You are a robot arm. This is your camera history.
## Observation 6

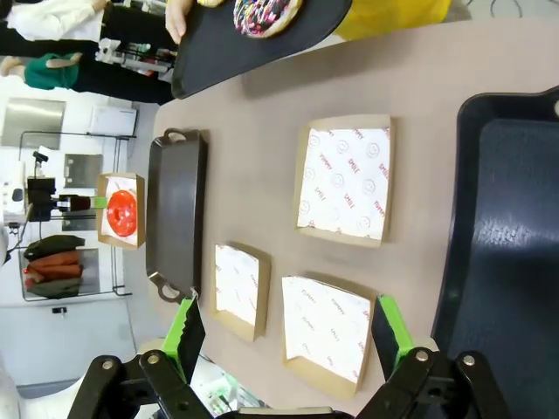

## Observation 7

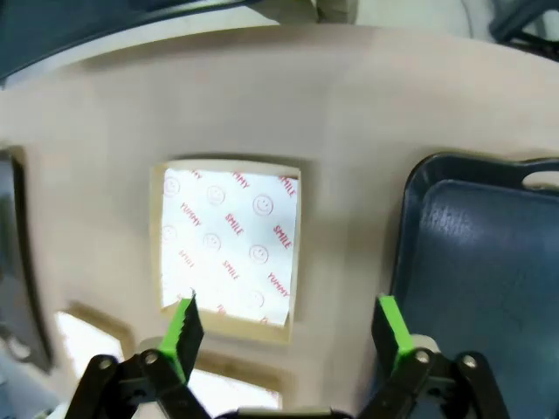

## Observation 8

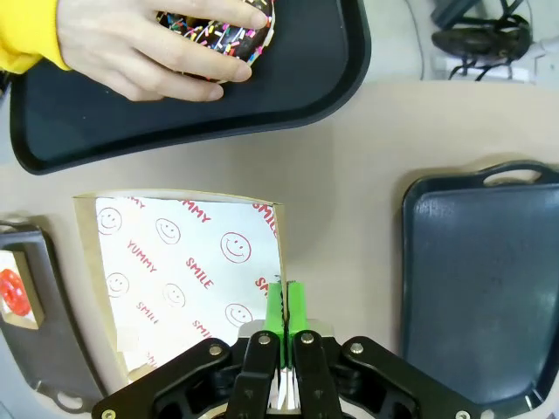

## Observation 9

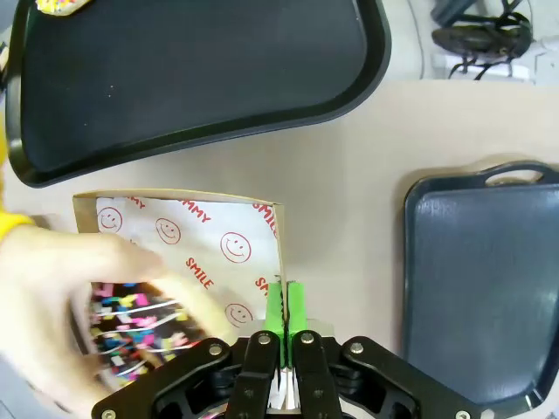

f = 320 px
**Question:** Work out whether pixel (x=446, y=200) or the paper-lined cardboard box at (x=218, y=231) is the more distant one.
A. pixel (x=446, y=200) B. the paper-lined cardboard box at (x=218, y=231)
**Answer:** A. pixel (x=446, y=200)

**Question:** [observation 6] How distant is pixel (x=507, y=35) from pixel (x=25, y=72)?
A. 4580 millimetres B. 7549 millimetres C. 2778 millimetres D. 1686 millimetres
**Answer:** C. 2778 millimetres

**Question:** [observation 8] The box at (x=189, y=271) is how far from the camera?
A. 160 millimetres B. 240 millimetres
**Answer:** A. 160 millimetres

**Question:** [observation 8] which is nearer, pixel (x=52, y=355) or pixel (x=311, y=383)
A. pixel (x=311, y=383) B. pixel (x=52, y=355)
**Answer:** A. pixel (x=311, y=383)

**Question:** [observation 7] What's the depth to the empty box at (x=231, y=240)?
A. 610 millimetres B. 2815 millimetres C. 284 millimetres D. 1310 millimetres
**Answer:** C. 284 millimetres

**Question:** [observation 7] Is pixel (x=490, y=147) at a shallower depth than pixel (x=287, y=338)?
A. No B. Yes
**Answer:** B. Yes

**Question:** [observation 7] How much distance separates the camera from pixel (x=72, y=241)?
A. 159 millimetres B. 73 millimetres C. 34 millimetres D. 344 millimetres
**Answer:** D. 344 millimetres

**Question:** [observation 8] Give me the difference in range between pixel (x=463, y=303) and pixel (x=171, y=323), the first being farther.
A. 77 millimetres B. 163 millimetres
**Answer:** B. 163 millimetres

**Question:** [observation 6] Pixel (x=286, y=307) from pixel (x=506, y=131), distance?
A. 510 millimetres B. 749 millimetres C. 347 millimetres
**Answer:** C. 347 millimetres

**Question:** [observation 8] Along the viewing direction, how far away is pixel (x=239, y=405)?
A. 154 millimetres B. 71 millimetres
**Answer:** B. 71 millimetres

